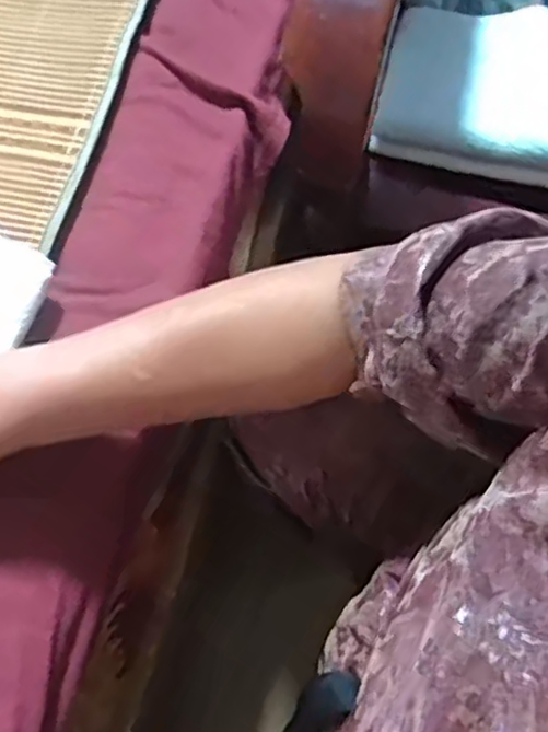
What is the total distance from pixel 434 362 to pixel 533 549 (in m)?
0.104

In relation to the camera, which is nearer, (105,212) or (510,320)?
(510,320)

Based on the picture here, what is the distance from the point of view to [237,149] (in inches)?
22.94

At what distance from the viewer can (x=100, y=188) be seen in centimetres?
55.2

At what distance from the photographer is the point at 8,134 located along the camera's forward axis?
559 mm

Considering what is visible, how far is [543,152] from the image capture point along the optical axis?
65.5 cm

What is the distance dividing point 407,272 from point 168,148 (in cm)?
28.9

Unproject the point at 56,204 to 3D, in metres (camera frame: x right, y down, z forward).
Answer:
(-0.158, -0.118, 0.527)

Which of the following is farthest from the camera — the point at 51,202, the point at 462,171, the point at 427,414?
the point at 462,171

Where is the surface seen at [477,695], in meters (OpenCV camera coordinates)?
(0.073, 0.117, 0.275)

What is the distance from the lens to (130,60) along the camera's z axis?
1.920 ft

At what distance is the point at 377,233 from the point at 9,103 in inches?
12.91

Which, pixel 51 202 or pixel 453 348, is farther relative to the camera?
pixel 51 202

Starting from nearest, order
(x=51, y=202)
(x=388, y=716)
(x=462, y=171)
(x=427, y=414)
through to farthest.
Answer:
(x=388, y=716), (x=427, y=414), (x=51, y=202), (x=462, y=171)

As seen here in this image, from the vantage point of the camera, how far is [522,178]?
2.270 feet

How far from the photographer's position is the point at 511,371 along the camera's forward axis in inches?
12.77

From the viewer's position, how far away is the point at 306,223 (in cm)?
65.9

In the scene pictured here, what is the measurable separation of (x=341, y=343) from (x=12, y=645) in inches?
10.16

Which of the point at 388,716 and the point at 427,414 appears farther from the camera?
the point at 427,414

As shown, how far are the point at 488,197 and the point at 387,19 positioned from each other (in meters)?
0.258

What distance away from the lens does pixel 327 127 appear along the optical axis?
1.805ft

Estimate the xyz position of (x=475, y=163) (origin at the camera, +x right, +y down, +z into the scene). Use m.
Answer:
(0.188, -0.191, 0.688)

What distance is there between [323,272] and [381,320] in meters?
0.061
